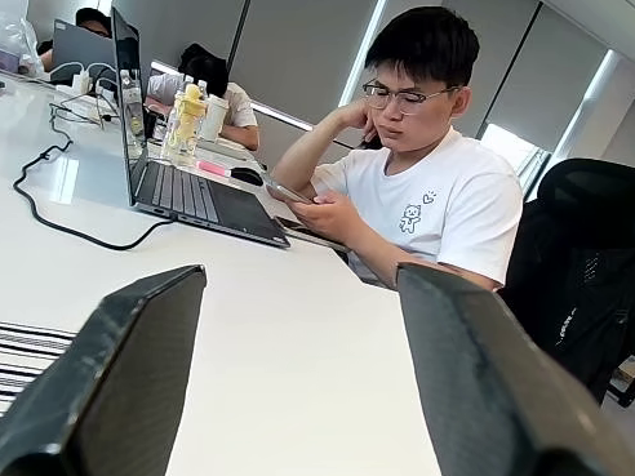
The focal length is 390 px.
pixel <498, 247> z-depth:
76.1 cm
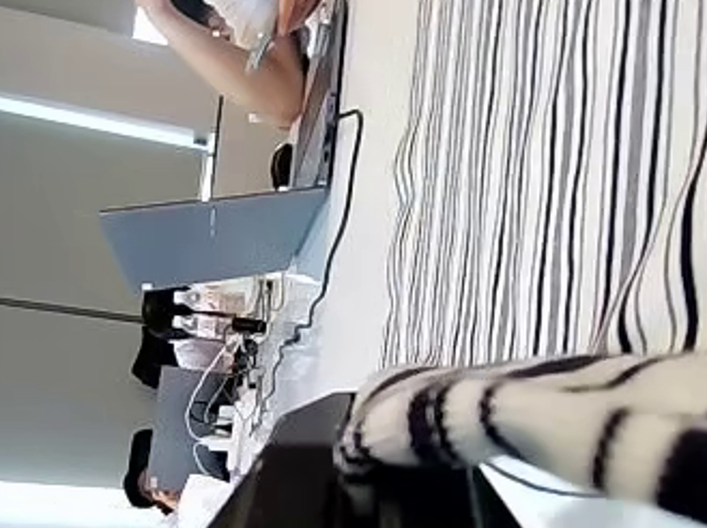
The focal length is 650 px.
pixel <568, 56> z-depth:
24.6 cm
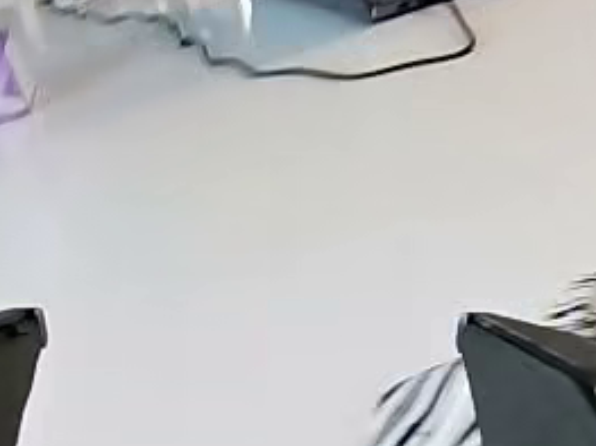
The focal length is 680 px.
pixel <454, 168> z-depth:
36.2 cm
